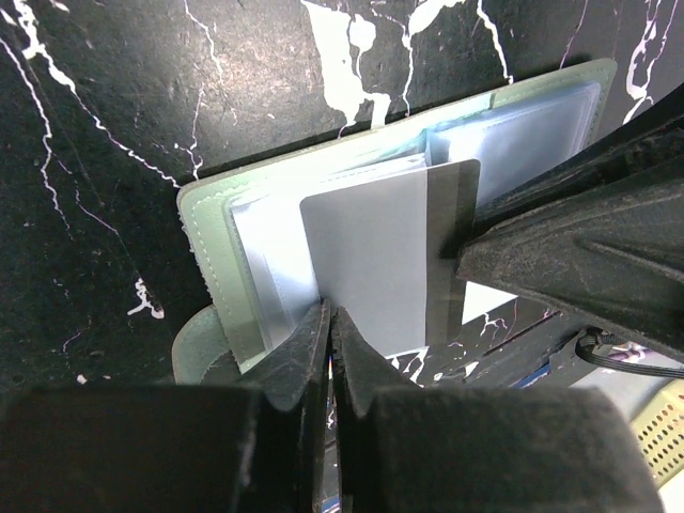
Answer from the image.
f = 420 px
> What's the camera depth reading for the card holder seen at (208, 230), in inches?
4.4 inches
> What's the camera depth reading for the black marbled table seen at (107, 128), in inches?
3.5 inches
> What's the camera depth reading for pixel (158, 160), in inches?
3.9 inches
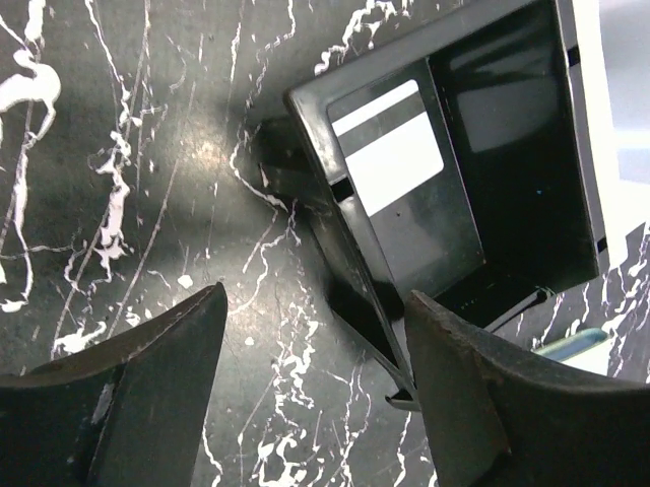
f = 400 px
> What's the camera depth reading for pixel (649, 322), in inches?
14.5 inches
> What's the camera depth reading for pixel (333, 431), in inches?
10.0 inches
> What's the camera depth reading for pixel (437, 421), in inches?
4.0 inches
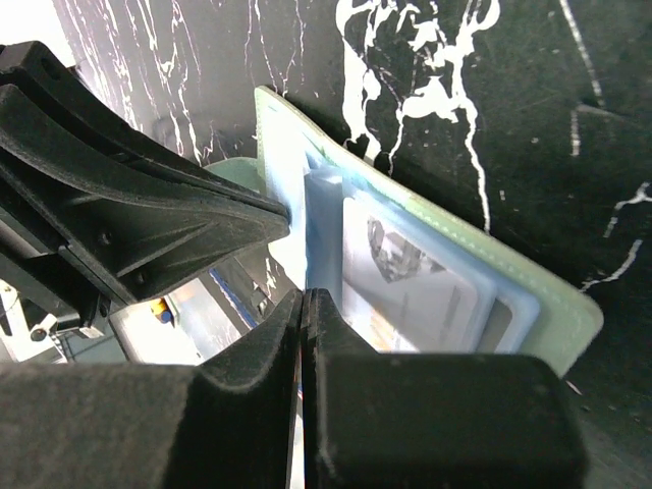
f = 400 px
> What's the camera depth reading for pixel (386, 342), in inches?
6.1 inches
> What's the camera depth reading for the card seen at (324, 229), in inches?
5.9 inches
> What's the camera depth reading for the open holder seen at (458, 295), in inches?
4.6 inches
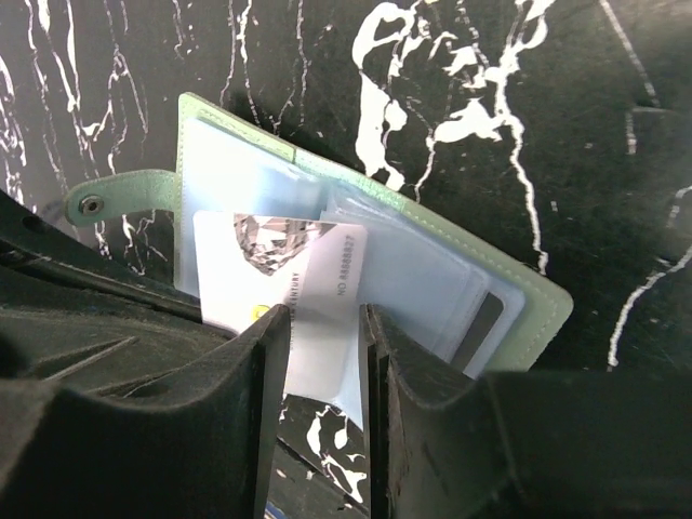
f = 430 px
> What's the camera depth reading for the card holder seen at (427, 271), in inches?
5.3 inches
> What's the camera depth reading for the table seen at (562, 120), in inches?
4.1 inches
> What's the camera depth reading for pixel (358, 199), in inches?
5.6 inches
